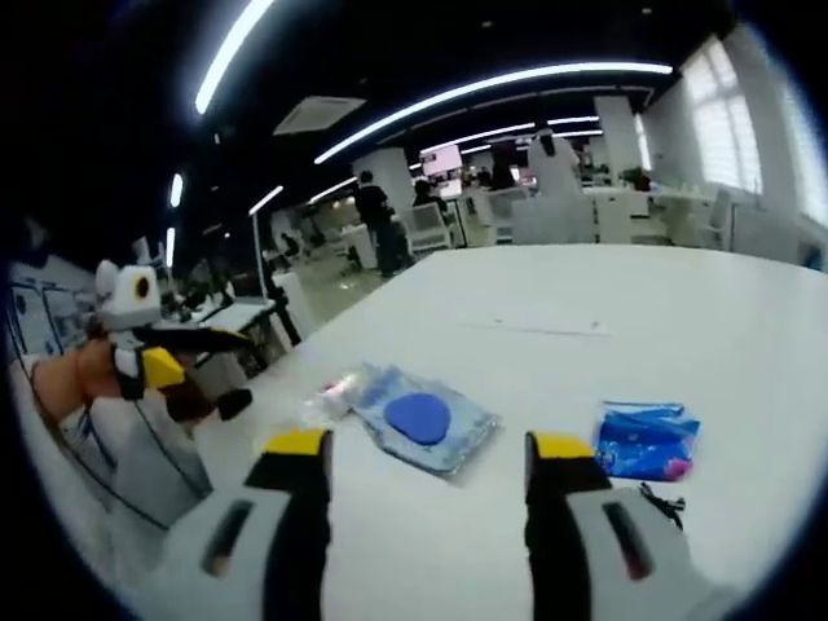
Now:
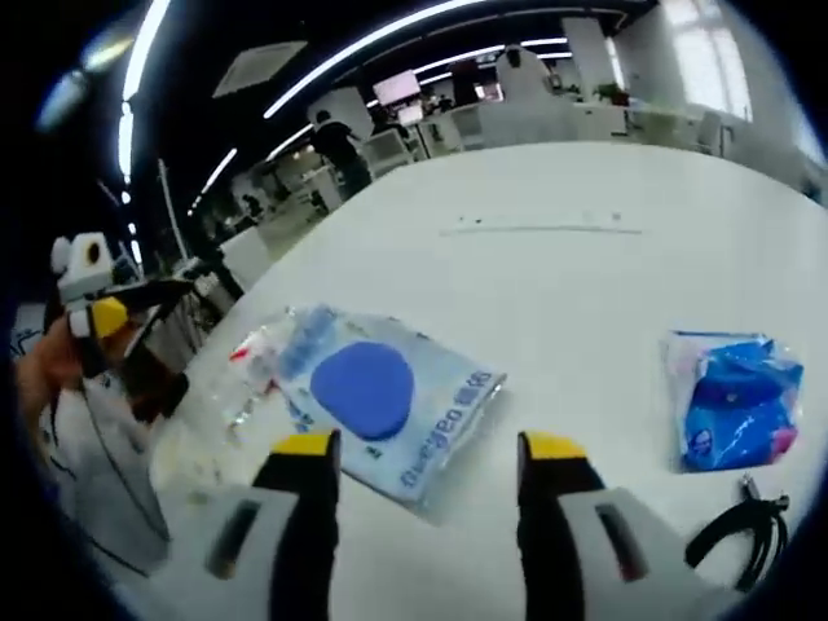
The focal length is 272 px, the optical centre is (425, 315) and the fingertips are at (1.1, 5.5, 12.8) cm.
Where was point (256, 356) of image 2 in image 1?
[344, 392]
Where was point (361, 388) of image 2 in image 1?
[419, 417]
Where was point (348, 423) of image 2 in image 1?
[409, 435]
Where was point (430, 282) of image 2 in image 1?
[463, 361]
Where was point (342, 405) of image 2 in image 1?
[405, 425]
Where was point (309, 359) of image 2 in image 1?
[380, 398]
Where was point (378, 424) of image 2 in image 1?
[429, 437]
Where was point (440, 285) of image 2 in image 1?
[469, 363]
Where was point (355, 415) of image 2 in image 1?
[414, 431]
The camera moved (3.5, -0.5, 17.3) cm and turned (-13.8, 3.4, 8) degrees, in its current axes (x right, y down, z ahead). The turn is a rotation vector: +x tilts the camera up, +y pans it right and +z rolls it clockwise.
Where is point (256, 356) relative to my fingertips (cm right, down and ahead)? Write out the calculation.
In image 1: (344, 392)
Lens distortion: too large to triangulate
Depth ≈ 23.8 cm
Right of the camera ≈ -17.3 cm
Down from the camera ≈ 4.2 cm
From the fingertips = (right, down, depth) - fingertips = (-17.3, 4.2, 23.8) - (1.1, 5.5, 12.8) = (-18.4, -1.3, 11.0) cm
Is that point where the fingertips would close? no
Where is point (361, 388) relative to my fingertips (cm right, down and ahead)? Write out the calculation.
In image 1: (419, 417)
Lens distortion: too large to triangulate
Depth ≈ 20.6 cm
Right of the camera ≈ -5.1 cm
Down from the camera ≈ 5.8 cm
From the fingertips = (right, down, depth) - fingertips = (-5.1, 5.8, 20.6) - (1.1, 5.5, 12.8) = (-6.2, 0.3, 7.8) cm
Is that point where the fingertips would close? no
